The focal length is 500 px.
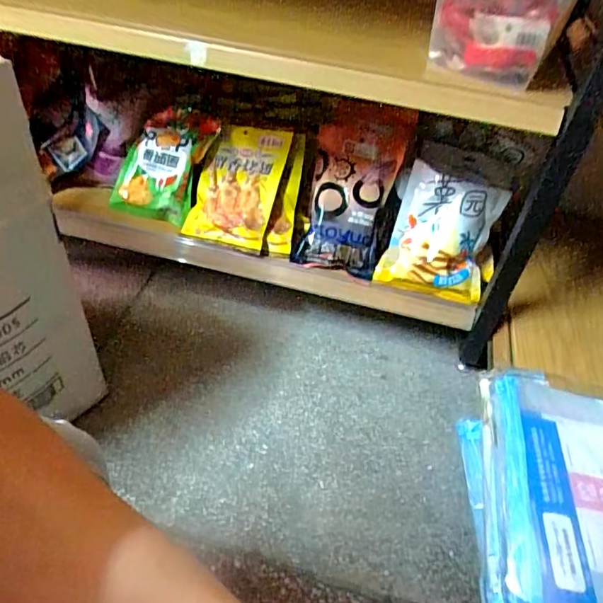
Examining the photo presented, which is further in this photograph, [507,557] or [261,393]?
[261,393]

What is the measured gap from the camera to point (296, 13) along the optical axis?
21.30 inches

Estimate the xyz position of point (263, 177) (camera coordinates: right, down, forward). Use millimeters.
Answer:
(-62, -202, 825)

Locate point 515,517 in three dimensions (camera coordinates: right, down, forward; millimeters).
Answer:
(197, 199, 465)

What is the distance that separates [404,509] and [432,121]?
0.613 m

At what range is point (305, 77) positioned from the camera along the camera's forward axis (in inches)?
23.68

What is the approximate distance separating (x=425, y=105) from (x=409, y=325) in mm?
412

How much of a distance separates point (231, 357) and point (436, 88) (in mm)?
515

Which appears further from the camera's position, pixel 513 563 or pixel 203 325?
pixel 203 325

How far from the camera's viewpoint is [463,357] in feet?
2.919

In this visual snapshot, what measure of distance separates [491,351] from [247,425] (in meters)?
0.403

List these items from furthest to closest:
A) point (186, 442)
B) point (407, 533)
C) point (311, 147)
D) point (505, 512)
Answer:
point (311, 147)
point (186, 442)
point (407, 533)
point (505, 512)

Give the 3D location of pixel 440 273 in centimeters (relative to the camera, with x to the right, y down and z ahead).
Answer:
(22.3, -4.5, 80.9)

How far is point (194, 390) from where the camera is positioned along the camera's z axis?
31.85 inches

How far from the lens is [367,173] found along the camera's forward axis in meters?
0.852

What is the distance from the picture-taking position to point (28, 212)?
52.4 centimetres

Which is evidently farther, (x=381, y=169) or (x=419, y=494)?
(x=381, y=169)

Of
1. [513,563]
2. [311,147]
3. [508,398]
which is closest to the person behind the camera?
[513,563]

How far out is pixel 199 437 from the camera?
745mm

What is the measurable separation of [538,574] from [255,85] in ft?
2.570

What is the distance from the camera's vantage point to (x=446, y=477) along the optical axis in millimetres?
740

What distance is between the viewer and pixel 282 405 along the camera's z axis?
0.796 m

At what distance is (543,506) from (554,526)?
19 mm
